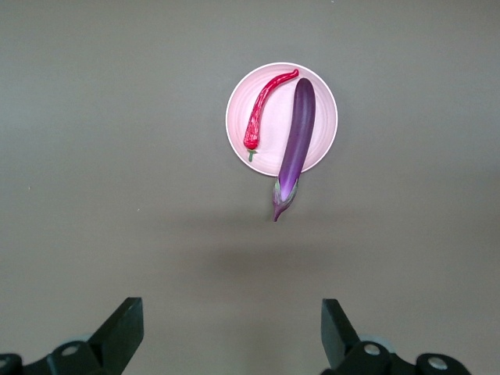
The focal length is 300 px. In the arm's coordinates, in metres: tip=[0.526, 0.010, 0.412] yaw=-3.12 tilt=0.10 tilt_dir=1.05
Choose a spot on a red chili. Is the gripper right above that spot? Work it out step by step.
Red chili: at (251, 141)
Where the gripper would land: (258, 185)
Gap right in the picture ≈ -0.011 m
Gap up in the picture ≈ 0.083 m
Picture right, in the arm's axes = (cos(yaw), sin(yaw)) = (cos(-3.12), sin(-3.12)) = (-1.000, -0.022)
Picture up, in the arm's axes = (-sin(yaw), cos(yaw)) = (0.022, -1.000)
Move = gap right * picture right + gap up * picture up = -0.011 * (-1.000, -0.022) + 0.083 * (0.022, -1.000) = (0.013, -0.083) m
Target = tip + move = (0.526, 0.010) + (0.013, -0.083) = (0.539, -0.073) m
Length of the move = sqrt(0.013^2 + (-0.083)^2) = 0.084 m
Lined up (within 0.02 m)? 0.084 >= 0.02, so no
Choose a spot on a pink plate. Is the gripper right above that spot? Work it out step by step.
Pink plate: at (276, 116)
Where the gripper would land: (258, 185)
Gap right in the picture ≈ 0.036 m
Gap up in the picture ≈ 0.125 m
Picture right, in the arm's axes = (cos(yaw), sin(yaw)) = (cos(-3.12), sin(-3.12)) = (-1.000, -0.022)
Picture up, in the arm's axes = (-sin(yaw), cos(yaw)) = (0.022, -1.000)
Move = gap right * picture right + gap up * picture up = 0.036 * (-1.000, -0.022) + 0.125 * (0.022, -1.000) = (-0.033, -0.126) m
Target = tip + move = (0.526, 0.010) + (-0.033, -0.126) = (0.493, -0.116) m
Length of the move = sqrt((-0.033)^2 + (-0.126)^2) = 0.130 m
Lined up (within 0.02 m)? 0.130 >= 0.02, so no
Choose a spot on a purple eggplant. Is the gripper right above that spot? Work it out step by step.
Purple eggplant: at (305, 99)
Where the gripper would land: (258, 185)
Gap right in the picture ≈ 0.081 m
Gap up in the picture ≈ 0.149 m
Picture right, in the arm's axes = (cos(yaw), sin(yaw)) = (cos(-3.12), sin(-3.12)) = (-1.000, -0.022)
Picture up, in the arm's axes = (-sin(yaw), cos(yaw)) = (0.022, -1.000)
Move = gap right * picture right + gap up * picture up = 0.081 * (-1.000, -0.022) + 0.149 * (0.022, -1.000) = (-0.078, -0.151) m
Target = tip + move = (0.526, 0.010) + (-0.078, -0.151) = (0.448, -0.141) m
Length of the move = sqrt((-0.078)^2 + (-0.151)^2) = 0.170 m
Lined up (within 0.02 m)? 0.170 >= 0.02, so no
